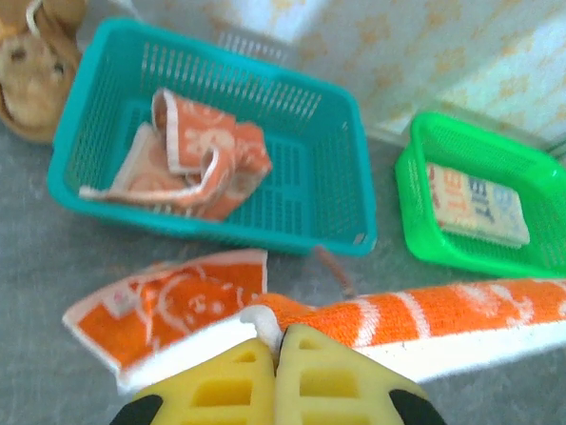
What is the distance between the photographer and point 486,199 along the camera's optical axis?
70.0cm

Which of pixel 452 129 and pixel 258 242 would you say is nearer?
pixel 258 242

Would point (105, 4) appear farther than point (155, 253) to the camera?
Yes

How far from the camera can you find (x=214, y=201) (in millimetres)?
416

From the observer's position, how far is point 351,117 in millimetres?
531

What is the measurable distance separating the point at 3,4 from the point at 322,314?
0.505 metres

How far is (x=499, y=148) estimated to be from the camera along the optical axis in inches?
27.05

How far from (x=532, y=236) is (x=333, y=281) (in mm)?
460

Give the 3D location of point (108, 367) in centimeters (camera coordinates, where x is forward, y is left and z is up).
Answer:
(37.1, 17.6, -15.6)

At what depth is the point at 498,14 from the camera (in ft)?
1.742

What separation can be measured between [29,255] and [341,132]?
1.372ft

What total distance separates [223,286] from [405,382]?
1.264 ft

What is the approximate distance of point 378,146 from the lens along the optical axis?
2.255 feet

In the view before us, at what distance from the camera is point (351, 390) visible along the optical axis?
0.232 ft

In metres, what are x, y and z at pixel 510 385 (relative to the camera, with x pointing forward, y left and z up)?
(0.565, -0.340, -0.258)

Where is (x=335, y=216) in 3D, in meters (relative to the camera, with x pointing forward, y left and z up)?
(0.505, -0.070, -0.006)

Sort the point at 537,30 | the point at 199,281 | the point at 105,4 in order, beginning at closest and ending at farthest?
the point at 199,281, the point at 105,4, the point at 537,30

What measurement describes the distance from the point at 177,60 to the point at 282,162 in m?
0.205

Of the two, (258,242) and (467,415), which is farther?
(467,415)

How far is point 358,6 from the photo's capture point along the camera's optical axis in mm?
518

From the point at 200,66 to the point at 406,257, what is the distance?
41.7cm

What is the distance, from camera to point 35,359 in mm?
349

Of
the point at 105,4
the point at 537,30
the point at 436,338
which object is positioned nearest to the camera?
the point at 436,338
